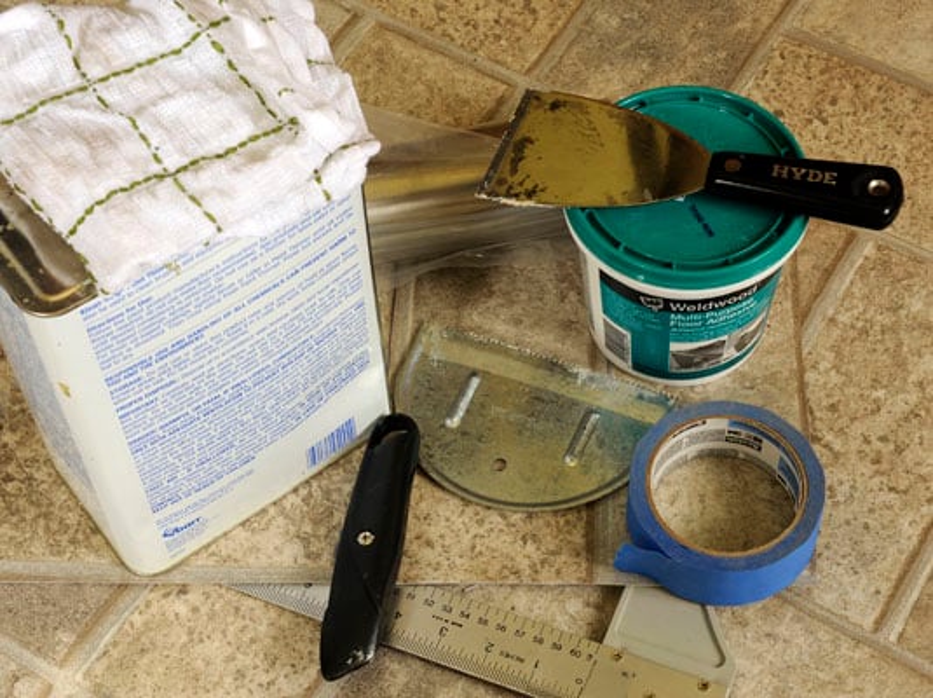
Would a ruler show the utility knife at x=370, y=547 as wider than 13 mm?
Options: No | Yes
Yes
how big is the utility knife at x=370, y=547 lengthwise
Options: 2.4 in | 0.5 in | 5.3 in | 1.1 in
5.3 in
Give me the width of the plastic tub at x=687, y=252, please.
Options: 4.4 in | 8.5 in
4.4 in
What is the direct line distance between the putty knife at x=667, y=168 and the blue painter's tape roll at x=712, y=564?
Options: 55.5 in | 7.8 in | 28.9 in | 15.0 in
7.8 in
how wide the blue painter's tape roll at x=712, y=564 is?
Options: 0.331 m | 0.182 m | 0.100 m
0.100 m
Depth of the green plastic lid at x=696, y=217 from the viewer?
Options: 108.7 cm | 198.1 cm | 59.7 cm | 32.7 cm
108.7 cm
